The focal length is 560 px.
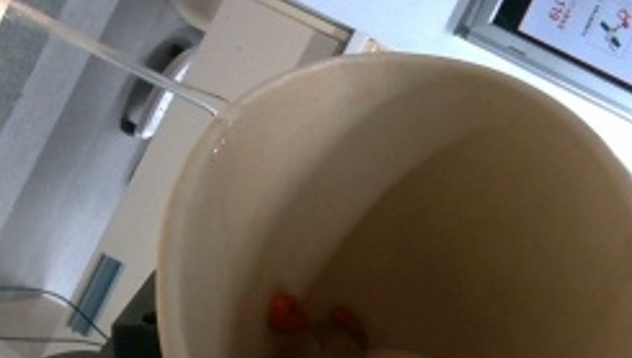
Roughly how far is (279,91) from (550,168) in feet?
0.15

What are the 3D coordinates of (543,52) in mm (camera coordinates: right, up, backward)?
(571, 316, -1411)

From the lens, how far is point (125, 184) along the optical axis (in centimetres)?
220.2

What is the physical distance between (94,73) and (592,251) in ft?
5.83

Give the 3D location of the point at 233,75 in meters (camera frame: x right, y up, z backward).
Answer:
(-0.213, 0.265, -1.502)

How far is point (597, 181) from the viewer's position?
8.2 cm

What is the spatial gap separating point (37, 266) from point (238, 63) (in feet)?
3.26

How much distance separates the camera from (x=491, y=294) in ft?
0.37

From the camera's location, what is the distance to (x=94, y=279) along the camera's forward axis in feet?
4.71

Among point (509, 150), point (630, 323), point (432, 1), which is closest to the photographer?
point (630, 323)

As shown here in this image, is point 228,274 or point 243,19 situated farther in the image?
point 243,19

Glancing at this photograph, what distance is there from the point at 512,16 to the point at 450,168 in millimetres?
1461

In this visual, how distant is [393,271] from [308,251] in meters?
0.02

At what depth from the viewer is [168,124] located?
1488 mm

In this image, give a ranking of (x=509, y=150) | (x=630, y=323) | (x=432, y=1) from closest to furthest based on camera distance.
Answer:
(x=630, y=323) → (x=509, y=150) → (x=432, y=1)

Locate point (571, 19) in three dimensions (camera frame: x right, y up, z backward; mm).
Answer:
(643, 401, -1413)

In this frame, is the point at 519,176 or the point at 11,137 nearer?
the point at 519,176

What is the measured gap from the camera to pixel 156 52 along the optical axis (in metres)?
1.97

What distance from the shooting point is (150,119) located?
6.456 feet

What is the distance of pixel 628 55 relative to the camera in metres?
1.39

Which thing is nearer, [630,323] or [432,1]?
[630,323]

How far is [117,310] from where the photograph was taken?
4.702 ft

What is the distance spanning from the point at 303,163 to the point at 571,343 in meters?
0.05
